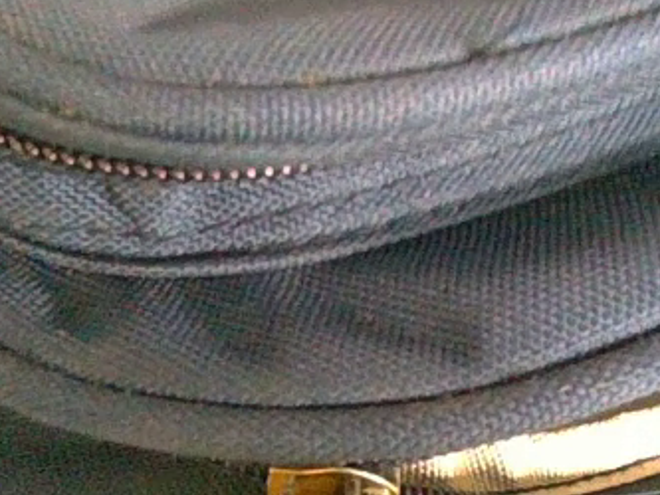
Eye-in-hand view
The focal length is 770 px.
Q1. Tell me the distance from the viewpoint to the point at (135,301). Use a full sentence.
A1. Along the camera's viewing axis, the point at (135,301) is 0.082 metres out.

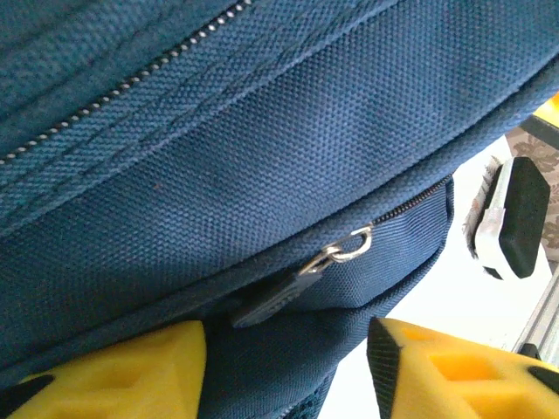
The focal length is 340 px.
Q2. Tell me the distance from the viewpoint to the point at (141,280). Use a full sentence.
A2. Along the camera's viewing axis, the point at (141,280) is 0.067 metres out.

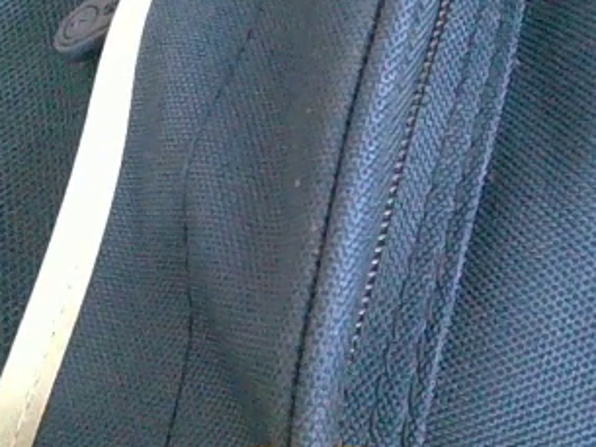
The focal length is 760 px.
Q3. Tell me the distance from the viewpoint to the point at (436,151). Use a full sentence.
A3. Along the camera's viewing axis, the point at (436,151) is 0.095 metres out.

